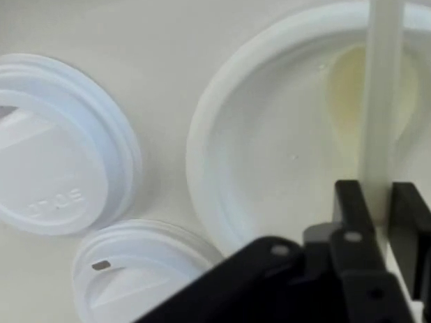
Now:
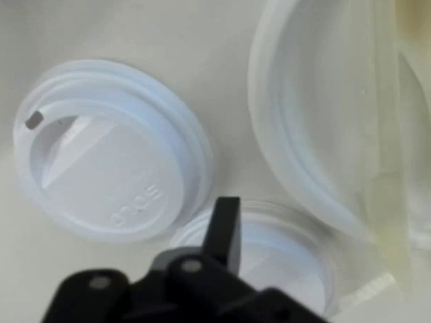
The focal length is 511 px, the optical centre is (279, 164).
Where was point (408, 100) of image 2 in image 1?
[329, 177]
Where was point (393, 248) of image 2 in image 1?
hidden
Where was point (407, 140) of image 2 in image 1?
[321, 210]
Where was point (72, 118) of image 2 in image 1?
[14, 108]
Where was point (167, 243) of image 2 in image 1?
[78, 242]
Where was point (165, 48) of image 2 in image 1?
[123, 69]
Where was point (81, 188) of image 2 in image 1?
[5, 174]
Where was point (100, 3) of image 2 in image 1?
[71, 12]
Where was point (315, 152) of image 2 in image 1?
[237, 199]
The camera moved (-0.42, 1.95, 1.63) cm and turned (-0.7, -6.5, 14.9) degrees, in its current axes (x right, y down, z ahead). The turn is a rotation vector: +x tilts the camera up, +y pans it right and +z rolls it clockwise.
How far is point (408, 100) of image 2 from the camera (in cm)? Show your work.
Same point in image 1: (329, 177)
Lens distortion: small
Without the rotation = (329, 177) rotated by (0.7, 6.5, -14.9) degrees = (389, 150)
Disparity in y = 150 - 100 = 50 px
Pixels from centre = 150 - 164 = -14 px
Depth = (focal length * move down - pixels from centre * move ahead) / disparity = (511 * 1.95 - (-14) * 1.63) / 50 = (996.45 - (-22.82)) / 50 = 1019.27 / 50 = 20.4 cm
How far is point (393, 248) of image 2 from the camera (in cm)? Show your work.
Same point in image 1: hidden, so can't triangulate
Depth: about 23.7 cm
